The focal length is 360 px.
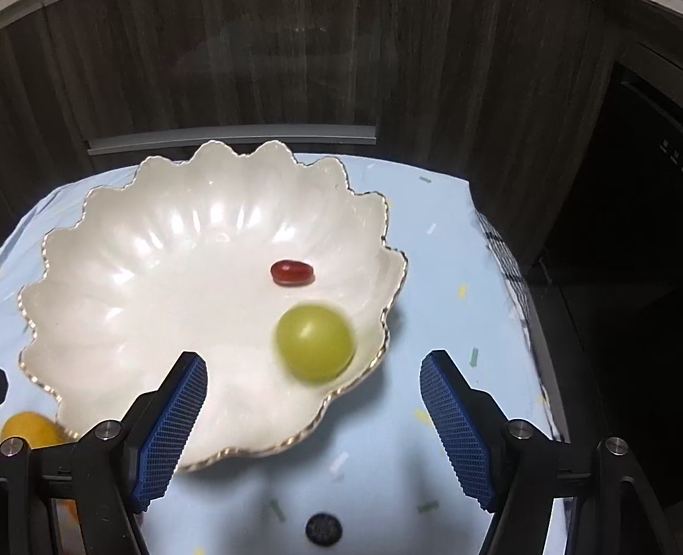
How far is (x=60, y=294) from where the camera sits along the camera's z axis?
22.7 cm

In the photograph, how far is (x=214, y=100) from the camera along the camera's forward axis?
1.764ft

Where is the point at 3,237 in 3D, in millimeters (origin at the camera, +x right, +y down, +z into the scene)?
(-921, -97, 669)

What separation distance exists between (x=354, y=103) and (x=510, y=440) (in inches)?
22.72

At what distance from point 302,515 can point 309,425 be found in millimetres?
76

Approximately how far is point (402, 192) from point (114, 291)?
29.8 cm

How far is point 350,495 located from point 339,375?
3.01 inches

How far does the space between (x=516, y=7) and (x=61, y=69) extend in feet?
2.614

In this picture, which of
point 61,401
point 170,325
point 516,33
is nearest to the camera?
point 61,401

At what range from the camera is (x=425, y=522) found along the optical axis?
0.179 meters

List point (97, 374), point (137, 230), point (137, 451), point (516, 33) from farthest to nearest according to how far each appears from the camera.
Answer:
point (516, 33) → point (137, 230) → point (97, 374) → point (137, 451)

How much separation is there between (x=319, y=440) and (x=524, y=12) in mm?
623

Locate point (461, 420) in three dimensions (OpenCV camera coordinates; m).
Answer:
(0.031, 0.037, 0.085)

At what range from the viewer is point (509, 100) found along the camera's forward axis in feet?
1.726

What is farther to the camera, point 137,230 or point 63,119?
point 63,119

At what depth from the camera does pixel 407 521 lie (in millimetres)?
181

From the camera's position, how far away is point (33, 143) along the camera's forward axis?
0.552 meters

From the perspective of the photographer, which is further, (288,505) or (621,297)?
(621,297)

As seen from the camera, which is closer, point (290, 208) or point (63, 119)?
point (290, 208)

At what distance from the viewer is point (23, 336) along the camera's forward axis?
235mm

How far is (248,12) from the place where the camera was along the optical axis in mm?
423

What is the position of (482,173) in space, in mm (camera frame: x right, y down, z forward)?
(276, -197, 648)

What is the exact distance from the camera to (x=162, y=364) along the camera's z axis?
238 millimetres
